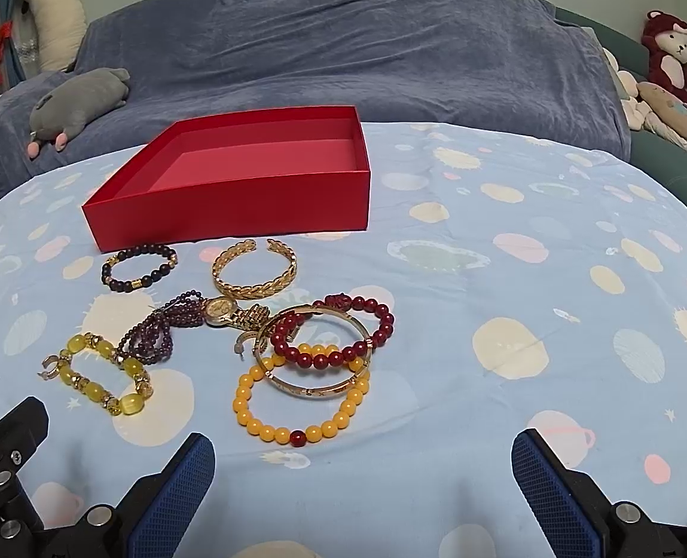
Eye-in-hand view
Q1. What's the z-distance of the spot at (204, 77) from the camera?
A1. Depth: 45.7 inches.

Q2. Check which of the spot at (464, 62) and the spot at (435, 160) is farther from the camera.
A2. The spot at (464, 62) is farther.

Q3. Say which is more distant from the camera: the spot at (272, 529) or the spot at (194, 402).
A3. It would be the spot at (194, 402).

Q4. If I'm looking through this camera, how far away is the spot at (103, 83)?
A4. Approximately 39.4 inches.

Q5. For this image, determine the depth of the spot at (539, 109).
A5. It's 37.4 inches away.

